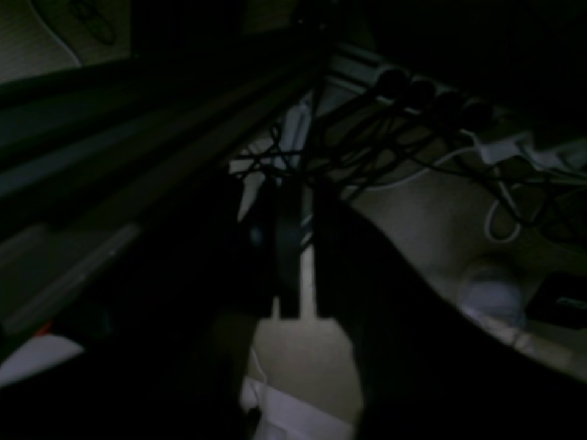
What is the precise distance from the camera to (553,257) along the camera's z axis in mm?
378

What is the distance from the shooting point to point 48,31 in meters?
0.428

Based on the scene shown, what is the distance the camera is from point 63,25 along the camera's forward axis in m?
0.420

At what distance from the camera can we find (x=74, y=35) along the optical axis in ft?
1.383

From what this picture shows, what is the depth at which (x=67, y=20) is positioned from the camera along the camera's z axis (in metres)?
0.416

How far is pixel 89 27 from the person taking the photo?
412mm

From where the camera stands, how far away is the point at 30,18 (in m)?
0.427
